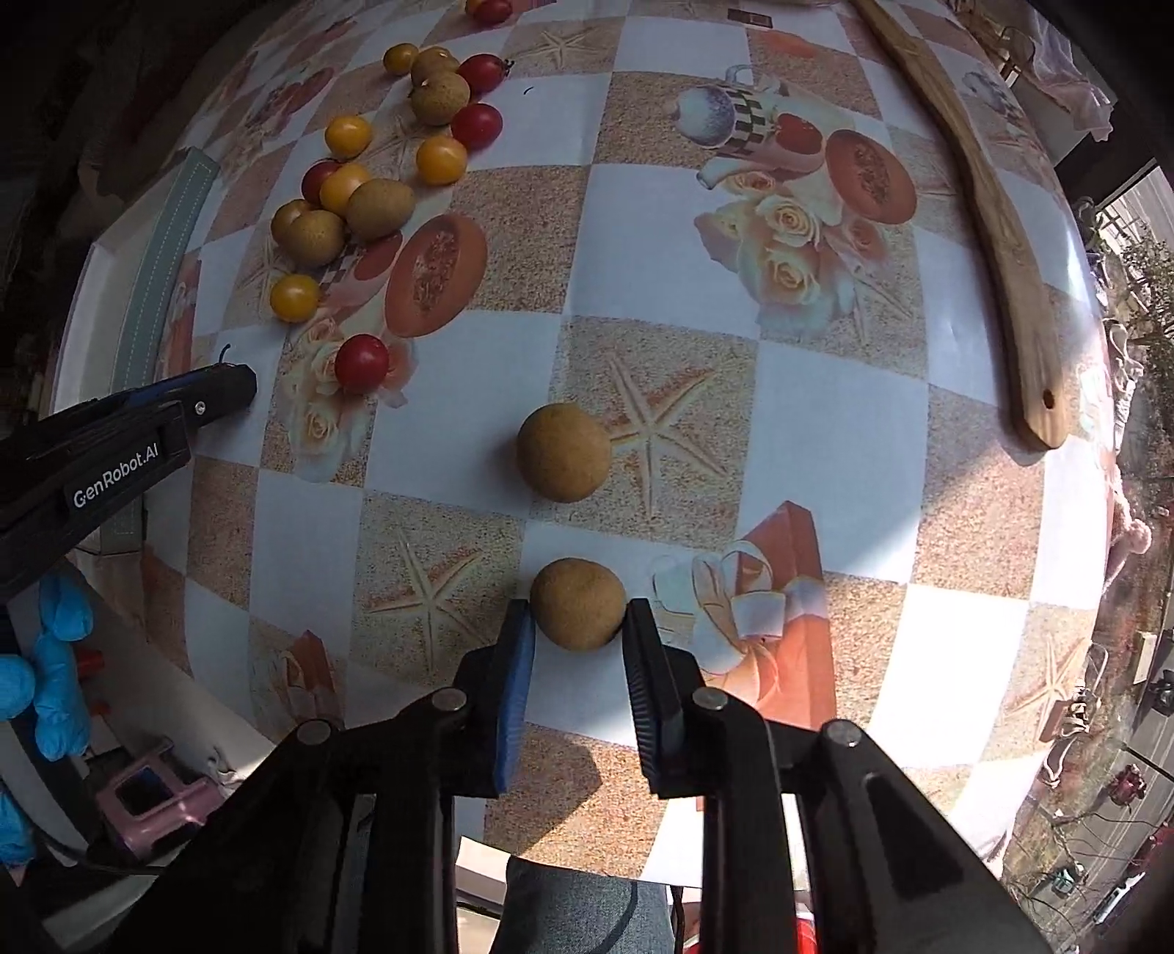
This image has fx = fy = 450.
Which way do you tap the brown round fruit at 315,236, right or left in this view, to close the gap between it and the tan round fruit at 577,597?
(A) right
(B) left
(A) right
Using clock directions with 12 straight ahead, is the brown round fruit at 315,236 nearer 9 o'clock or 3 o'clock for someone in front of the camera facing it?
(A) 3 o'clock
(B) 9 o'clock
(A) 3 o'clock
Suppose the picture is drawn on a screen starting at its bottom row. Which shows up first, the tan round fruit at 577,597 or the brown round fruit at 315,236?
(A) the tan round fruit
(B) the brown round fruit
(A) the tan round fruit
